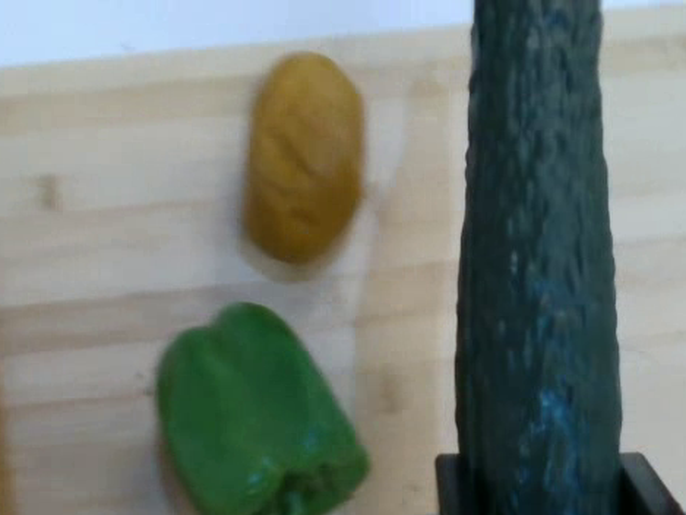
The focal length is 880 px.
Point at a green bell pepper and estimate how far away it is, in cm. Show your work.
Pixel: (266, 452)
Opposite edges: (174, 467), (326, 382)
Size in the image = √((326 − 174)² + (467 − 382)²) = 174 px
True size ≈ 6.1 cm
Distance from the camera = focal length × true size ÷ size in the image = 880 × 6.1 ÷ 174 = 30.9 cm
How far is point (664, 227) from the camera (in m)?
0.420
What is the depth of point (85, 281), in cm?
40.3
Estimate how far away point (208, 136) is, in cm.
43.8
